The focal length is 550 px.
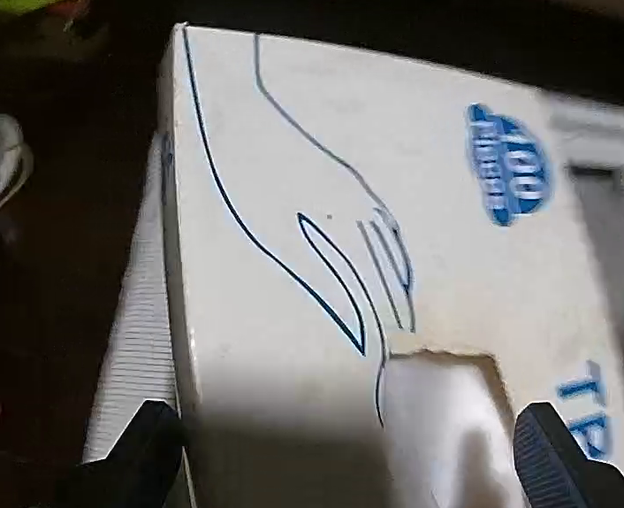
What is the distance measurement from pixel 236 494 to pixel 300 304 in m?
0.048

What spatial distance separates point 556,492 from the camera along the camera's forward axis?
0.280 feet

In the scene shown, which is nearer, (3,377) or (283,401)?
(283,401)

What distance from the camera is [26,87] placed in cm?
116.3

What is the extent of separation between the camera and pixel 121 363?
15.53 inches

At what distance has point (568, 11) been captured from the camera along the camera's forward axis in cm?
88.5

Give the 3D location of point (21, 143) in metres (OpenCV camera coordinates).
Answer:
(-0.636, -0.241, 1.058)

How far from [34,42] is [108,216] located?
1.874ft

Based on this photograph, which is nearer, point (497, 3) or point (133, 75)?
point (497, 3)

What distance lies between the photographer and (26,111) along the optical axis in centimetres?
112.5

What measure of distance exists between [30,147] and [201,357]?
45.26 inches

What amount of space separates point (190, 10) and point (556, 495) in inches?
44.59

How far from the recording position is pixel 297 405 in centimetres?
12.1

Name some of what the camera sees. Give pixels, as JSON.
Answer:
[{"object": "white glove box", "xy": [352, 244]}]

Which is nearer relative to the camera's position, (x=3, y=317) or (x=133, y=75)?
(x=3, y=317)

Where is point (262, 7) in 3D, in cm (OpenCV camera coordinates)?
(-10.4, -48.6, 100.3)

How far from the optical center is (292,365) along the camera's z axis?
0.411 ft

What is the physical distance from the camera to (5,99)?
1.145 m
